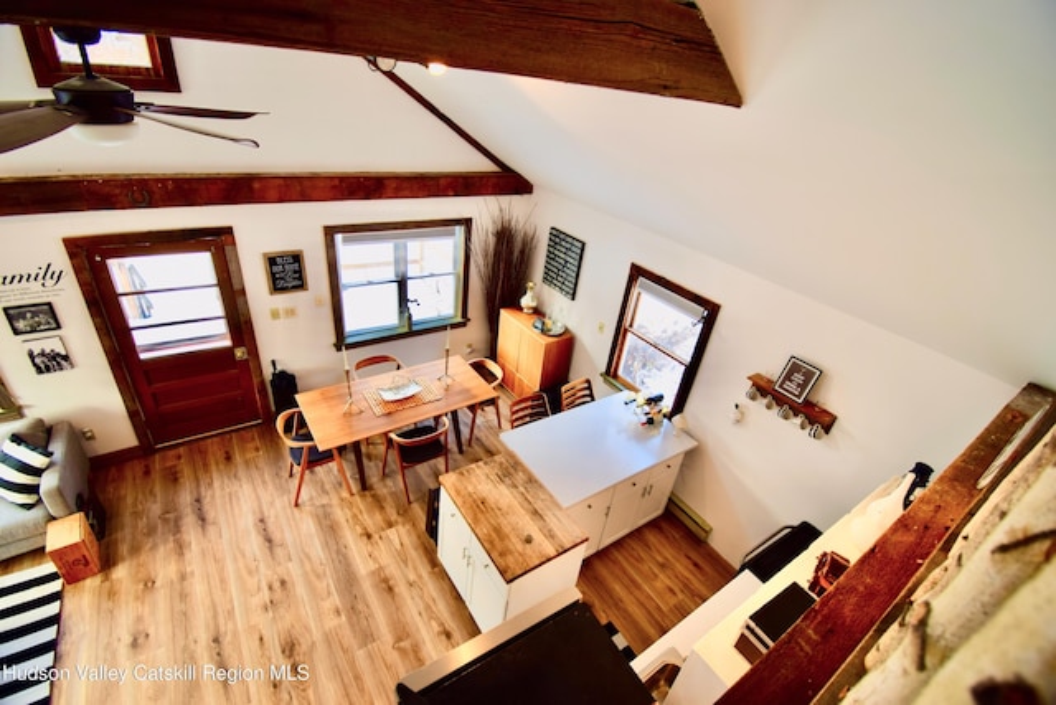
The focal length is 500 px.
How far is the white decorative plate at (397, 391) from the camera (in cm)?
439.1
